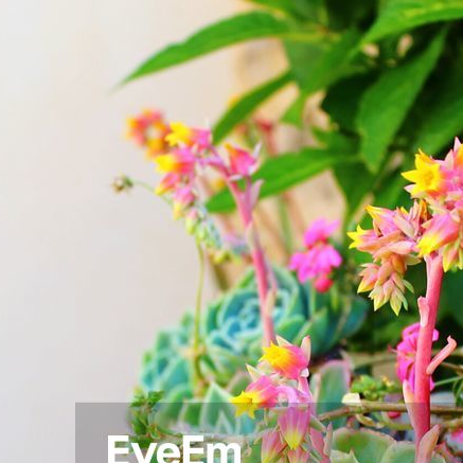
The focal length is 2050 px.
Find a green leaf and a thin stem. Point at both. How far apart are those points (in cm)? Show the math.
Green leaf: pixel (218, 39), depth ≈ 99.8 cm
Thin stem: pixel (422, 441), depth ≈ 72.1 cm
Gap across the image ≈ 21.2 cm
Depth gap = 99.8 - 72.1 = 27.7 cm
Straight-line distance = √(gap across the image² + depth gap²) = √(21.2² + 27.7²) = 34.9 cm
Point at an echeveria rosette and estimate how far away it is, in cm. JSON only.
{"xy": [245, 332], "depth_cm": 99.5}
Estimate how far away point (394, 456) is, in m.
0.772
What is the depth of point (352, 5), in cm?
103.2
